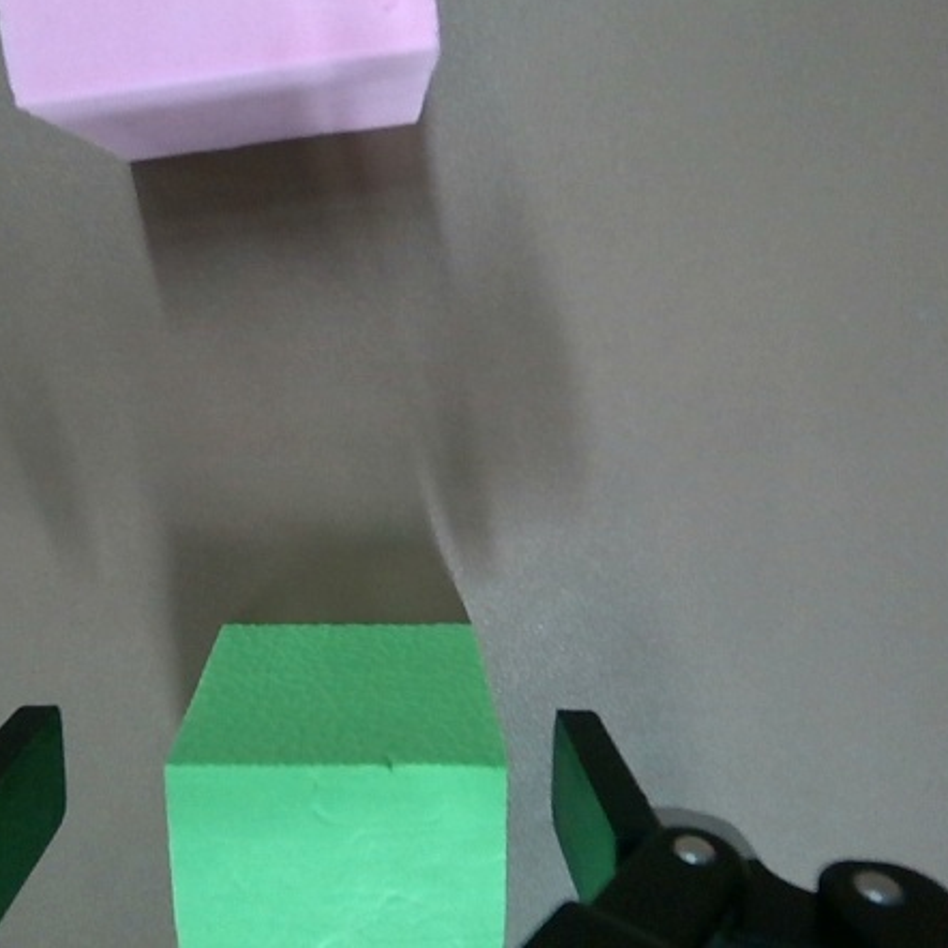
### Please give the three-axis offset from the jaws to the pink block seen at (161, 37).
1.8 centimeters left, 12.4 centimeters up and 3.5 centimeters back

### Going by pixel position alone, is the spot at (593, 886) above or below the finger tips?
below

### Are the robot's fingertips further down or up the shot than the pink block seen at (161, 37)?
down

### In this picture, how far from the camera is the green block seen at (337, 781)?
14.3 centimeters

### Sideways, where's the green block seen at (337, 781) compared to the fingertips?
0.6 centimeters right

